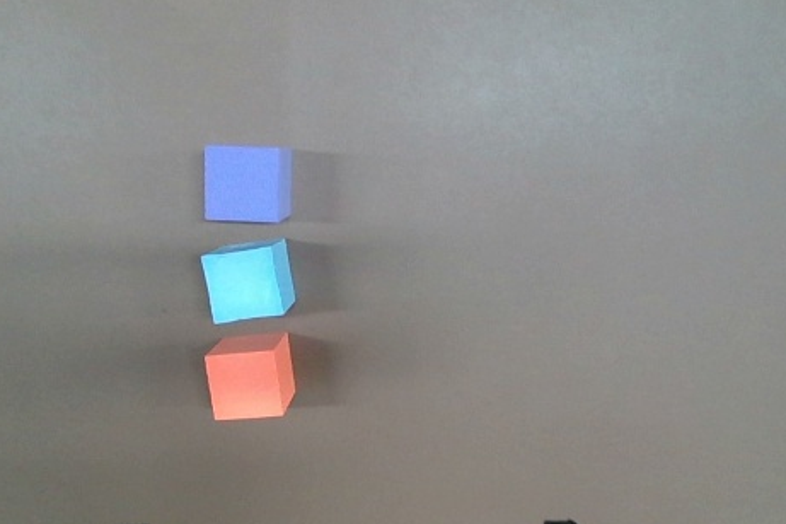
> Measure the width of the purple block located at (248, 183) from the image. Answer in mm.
72
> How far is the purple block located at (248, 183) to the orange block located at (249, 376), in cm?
16.6
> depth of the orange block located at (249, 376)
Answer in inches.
22.6
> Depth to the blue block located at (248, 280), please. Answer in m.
0.551
